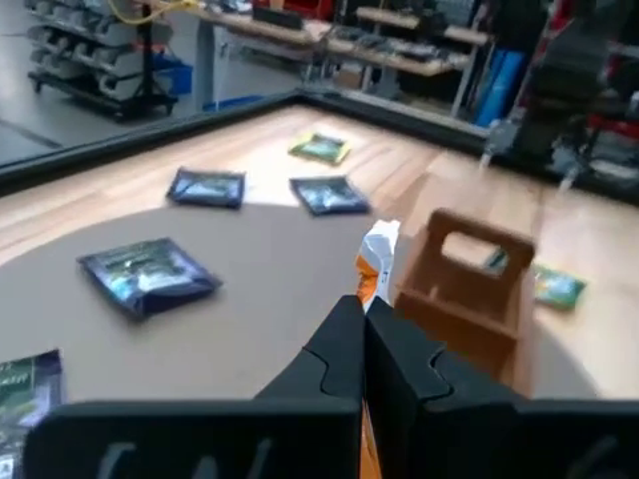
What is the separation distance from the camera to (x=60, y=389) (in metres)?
0.200

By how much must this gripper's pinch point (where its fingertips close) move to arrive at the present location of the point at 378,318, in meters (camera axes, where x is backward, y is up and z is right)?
(0.020, 0.004, 0.001)

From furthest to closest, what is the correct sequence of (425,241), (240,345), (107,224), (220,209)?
(220,209) → (107,224) → (425,241) → (240,345)

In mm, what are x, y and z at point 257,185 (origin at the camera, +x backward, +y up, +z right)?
(-427, 53, -61)

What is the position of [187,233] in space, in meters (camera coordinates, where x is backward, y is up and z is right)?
(-0.334, 0.005, -0.102)

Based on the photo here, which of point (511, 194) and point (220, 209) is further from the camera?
point (511, 194)

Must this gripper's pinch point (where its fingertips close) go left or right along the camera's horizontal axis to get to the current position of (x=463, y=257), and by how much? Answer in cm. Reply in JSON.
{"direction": "right", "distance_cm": 11.4}

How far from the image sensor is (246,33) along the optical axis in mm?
2342

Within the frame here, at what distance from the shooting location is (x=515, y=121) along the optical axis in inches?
25.98

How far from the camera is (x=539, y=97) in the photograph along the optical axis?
1.816 ft

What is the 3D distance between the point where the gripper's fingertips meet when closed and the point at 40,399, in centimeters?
16.8

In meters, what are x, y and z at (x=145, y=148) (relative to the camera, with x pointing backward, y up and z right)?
(-0.450, 0.095, -0.181)

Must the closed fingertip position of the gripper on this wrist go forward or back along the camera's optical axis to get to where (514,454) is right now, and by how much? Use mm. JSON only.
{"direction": "back", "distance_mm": 73}

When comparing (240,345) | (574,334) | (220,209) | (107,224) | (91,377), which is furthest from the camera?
(220,209)

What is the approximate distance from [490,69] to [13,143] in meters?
3.257

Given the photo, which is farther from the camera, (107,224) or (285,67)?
(285,67)

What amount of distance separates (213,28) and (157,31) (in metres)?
0.472

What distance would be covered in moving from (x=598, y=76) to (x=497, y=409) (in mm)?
599

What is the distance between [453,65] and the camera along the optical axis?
6.550 ft

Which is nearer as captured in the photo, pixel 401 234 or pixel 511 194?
pixel 401 234

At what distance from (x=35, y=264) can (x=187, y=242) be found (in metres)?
0.097

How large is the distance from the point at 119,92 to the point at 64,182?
8.929 feet

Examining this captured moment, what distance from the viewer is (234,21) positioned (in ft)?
6.871

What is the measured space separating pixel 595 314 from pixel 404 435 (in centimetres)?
33.1

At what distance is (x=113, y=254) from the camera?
28.7 cm

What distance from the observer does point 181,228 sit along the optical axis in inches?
13.30

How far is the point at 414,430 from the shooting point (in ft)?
0.204
